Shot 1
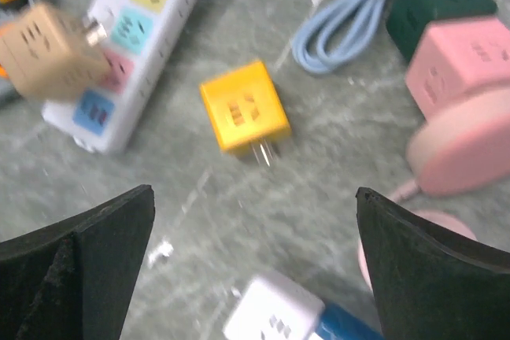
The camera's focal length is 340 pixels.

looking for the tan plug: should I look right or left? left
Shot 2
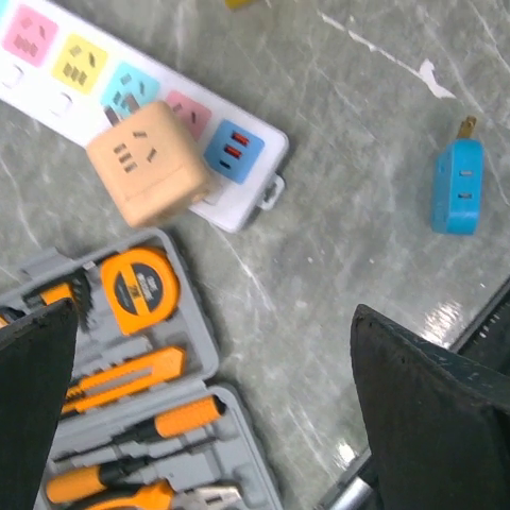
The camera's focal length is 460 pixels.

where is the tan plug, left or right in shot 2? left
